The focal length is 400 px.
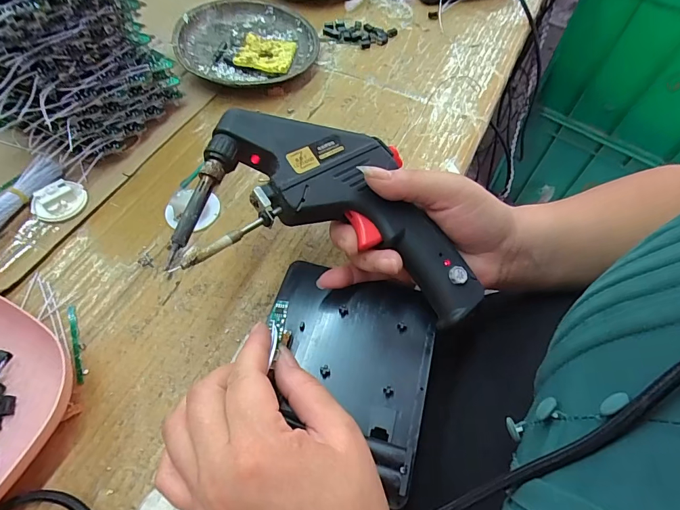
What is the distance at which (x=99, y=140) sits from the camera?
0.325 metres

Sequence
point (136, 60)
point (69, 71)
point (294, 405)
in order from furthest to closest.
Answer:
point (136, 60) > point (69, 71) > point (294, 405)

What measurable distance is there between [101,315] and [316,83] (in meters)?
0.300

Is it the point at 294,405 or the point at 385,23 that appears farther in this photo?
the point at 385,23

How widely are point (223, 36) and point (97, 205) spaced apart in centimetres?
24.4

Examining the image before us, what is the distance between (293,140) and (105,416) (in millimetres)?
202

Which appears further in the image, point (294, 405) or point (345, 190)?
point (345, 190)

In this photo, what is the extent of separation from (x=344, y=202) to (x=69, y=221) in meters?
0.225

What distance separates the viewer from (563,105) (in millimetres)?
986

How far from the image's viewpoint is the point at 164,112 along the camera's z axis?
1.206 ft

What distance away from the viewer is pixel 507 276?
27.3 centimetres

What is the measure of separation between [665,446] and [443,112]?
327 mm

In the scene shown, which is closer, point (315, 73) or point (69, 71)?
point (69, 71)

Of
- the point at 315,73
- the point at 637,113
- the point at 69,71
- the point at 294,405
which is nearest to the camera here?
the point at 294,405

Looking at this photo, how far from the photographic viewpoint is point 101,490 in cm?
21.9

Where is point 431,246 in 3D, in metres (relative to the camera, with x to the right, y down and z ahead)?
(0.058, -0.005, 0.251)

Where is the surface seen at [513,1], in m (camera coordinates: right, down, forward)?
(0.221, -0.323, 0.505)

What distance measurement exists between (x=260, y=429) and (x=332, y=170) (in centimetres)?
14.9

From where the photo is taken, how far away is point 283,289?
28.9cm

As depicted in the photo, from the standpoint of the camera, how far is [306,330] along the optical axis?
270mm

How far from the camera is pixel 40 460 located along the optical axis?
225 mm

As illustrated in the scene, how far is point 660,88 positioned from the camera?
0.846 metres

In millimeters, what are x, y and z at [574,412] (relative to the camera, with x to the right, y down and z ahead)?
(104, 70, 176)
